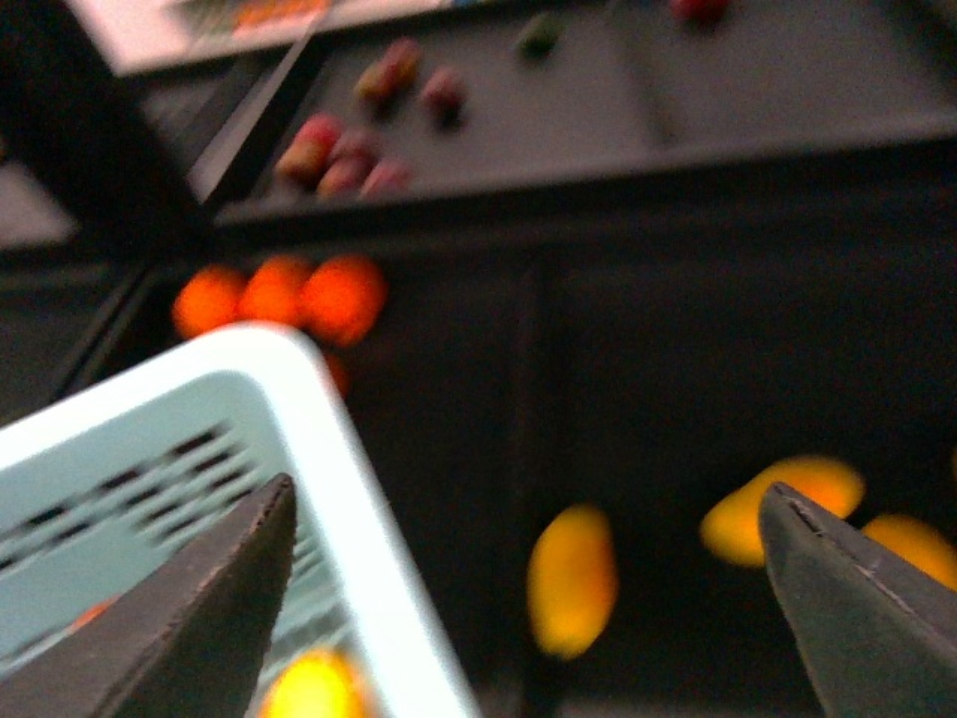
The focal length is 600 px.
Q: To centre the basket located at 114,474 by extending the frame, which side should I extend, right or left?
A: Left.
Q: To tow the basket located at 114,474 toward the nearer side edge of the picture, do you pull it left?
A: Yes.
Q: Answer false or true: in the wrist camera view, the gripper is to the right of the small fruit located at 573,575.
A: False.
